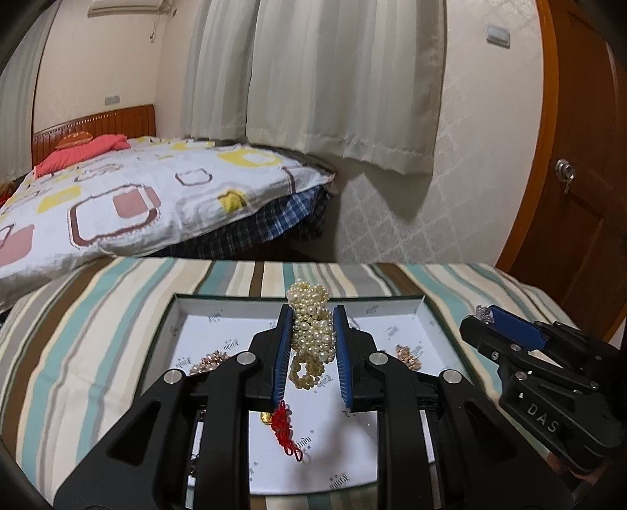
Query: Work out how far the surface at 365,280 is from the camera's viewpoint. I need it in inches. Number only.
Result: 15.7
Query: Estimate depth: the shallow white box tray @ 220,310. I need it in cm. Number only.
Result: 27.4
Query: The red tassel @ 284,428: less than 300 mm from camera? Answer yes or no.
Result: Yes.
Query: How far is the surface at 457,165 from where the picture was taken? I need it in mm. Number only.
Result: 666
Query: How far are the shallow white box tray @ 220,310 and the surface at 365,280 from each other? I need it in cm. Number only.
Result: 23.8
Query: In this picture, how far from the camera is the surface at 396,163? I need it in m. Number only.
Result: 0.702
